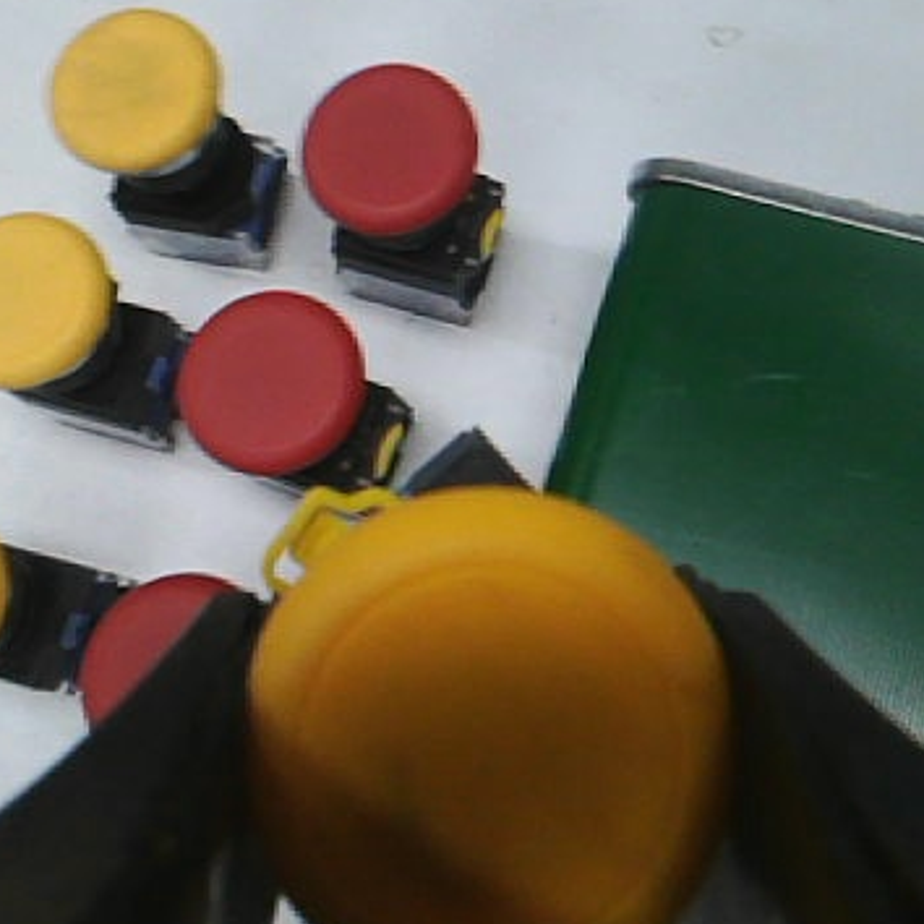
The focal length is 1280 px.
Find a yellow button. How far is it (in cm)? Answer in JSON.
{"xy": [486, 739], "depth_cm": 10.0}
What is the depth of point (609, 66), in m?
0.35
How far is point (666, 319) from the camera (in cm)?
25.9
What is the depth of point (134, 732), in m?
0.09
